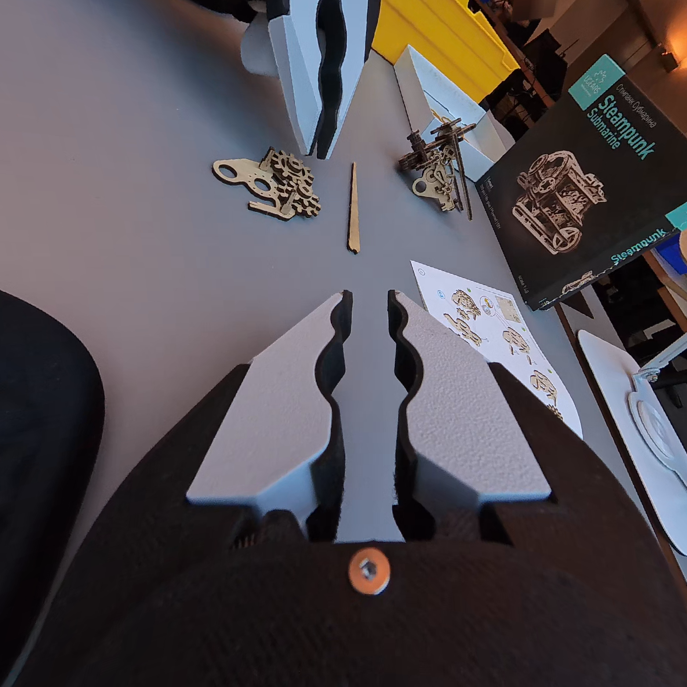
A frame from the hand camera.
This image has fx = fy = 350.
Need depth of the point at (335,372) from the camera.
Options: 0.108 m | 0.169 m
0.108 m
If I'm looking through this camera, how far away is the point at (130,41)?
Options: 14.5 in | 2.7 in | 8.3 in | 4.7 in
8.3 in
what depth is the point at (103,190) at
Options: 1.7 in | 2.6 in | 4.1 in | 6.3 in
6.3 in
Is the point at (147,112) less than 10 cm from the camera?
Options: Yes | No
No
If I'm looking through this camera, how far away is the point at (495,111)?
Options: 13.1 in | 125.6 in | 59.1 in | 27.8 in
125.6 in
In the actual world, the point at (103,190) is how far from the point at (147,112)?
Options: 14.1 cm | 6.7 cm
6.7 cm
